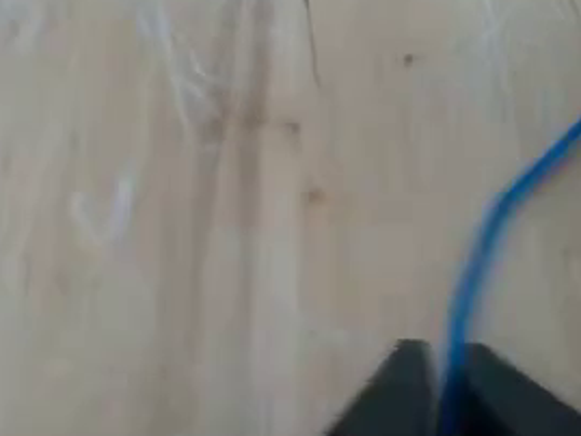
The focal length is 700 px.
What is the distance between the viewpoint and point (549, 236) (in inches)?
4.17

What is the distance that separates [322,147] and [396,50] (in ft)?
0.088

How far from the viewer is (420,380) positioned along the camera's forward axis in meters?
0.086

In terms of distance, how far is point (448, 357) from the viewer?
0.312 feet

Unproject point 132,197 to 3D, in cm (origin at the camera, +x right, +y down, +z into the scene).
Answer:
(-2.4, -0.3, 11.1)

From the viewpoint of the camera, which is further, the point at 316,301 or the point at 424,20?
the point at 424,20

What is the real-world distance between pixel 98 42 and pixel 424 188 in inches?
2.48

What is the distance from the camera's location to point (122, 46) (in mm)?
128

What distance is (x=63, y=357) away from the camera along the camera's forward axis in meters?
0.096

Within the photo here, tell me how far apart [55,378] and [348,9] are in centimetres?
8.4

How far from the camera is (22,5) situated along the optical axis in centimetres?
13.3

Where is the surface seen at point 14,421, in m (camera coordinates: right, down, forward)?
(-0.035, 0.026, 0.091)

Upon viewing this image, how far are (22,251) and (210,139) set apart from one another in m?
0.033

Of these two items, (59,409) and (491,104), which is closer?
(59,409)

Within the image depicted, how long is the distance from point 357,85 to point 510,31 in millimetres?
33

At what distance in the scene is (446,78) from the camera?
0.124 m

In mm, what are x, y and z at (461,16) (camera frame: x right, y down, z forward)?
(33, -39, 133)

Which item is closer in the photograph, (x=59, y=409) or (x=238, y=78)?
(x=59, y=409)

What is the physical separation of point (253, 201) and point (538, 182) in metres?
0.047

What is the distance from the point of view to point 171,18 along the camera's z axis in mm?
132

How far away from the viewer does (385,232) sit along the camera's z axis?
10.7cm
